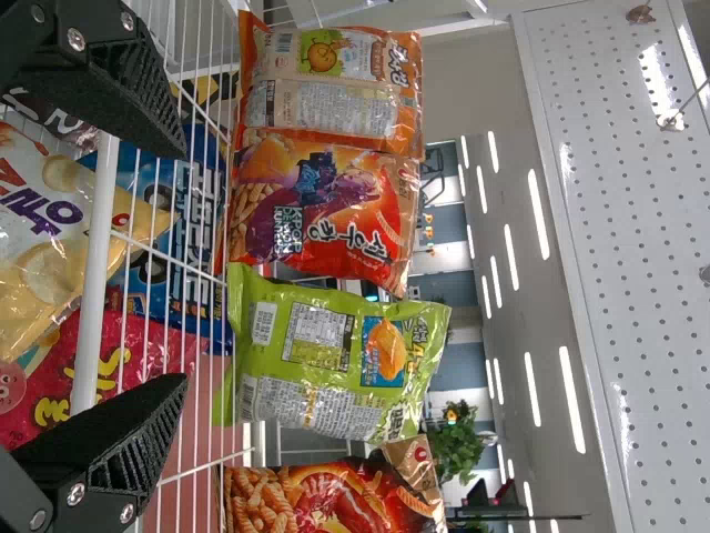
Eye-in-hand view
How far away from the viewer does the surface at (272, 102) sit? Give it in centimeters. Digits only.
50.0
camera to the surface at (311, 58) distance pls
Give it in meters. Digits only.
0.497
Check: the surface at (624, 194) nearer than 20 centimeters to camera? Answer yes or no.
No.
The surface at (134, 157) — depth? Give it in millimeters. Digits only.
485
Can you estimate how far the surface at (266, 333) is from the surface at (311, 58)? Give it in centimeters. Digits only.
31.4
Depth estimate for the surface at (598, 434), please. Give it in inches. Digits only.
16.1
